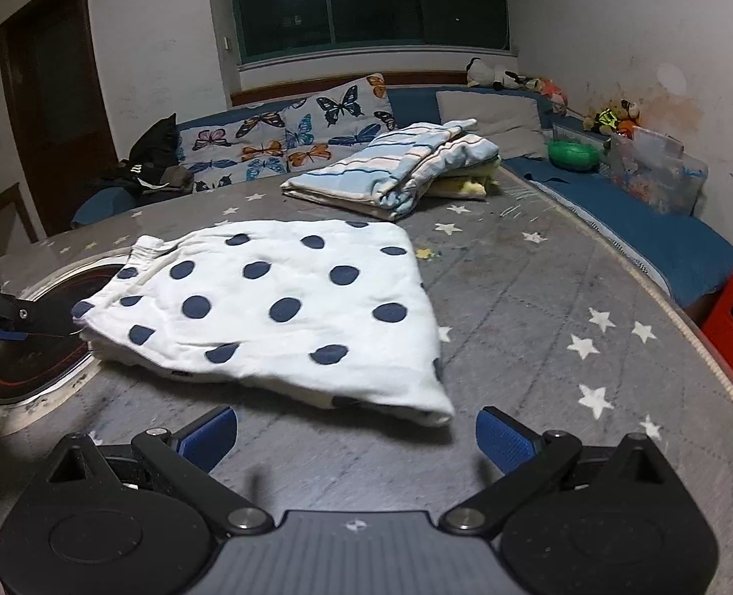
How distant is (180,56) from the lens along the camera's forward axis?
61.29 inches

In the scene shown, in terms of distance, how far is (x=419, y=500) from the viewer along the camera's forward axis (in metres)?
0.145

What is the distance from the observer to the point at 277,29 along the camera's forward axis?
2078 mm

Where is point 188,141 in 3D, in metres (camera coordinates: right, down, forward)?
(-0.923, -0.835, 1.670)

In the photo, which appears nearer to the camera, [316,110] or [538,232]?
[538,232]

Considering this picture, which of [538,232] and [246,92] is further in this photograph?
[246,92]

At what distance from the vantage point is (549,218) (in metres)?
0.370

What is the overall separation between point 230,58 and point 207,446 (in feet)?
8.276

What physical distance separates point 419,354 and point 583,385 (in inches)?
4.08

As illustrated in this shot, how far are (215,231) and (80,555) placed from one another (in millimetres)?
291

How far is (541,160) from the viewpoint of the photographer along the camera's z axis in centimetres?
162.0

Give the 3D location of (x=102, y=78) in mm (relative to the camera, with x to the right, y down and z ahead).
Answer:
(-1544, -1344, 1491)

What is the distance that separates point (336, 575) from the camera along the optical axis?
0.134 feet

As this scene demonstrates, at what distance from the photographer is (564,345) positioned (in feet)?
0.698

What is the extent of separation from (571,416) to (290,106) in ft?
6.227

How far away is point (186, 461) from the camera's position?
0.070 m

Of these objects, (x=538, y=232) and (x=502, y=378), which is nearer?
(x=502, y=378)

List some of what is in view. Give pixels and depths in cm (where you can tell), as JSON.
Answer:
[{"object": "clear toy box", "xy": [656, 174]}, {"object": "table", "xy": [531, 294], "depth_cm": 25.9}]
